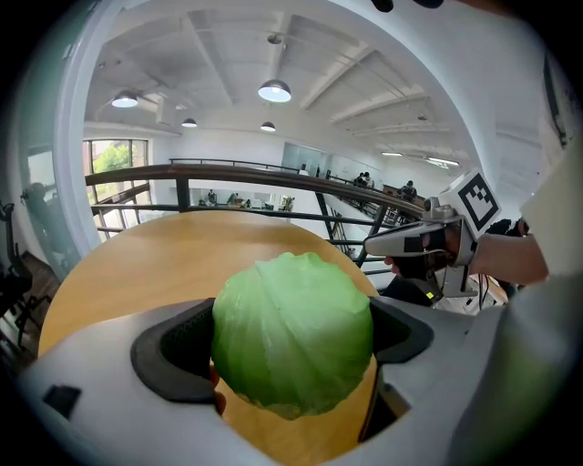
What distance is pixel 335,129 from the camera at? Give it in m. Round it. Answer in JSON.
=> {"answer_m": 5.25}
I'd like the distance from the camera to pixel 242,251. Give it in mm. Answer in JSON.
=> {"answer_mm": 425}
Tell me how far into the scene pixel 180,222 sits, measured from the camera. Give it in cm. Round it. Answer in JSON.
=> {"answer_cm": 50}
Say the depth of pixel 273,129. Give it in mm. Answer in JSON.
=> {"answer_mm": 4241}
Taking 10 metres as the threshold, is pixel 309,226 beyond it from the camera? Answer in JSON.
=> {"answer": false}
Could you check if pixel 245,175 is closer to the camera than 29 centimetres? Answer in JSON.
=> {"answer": false}
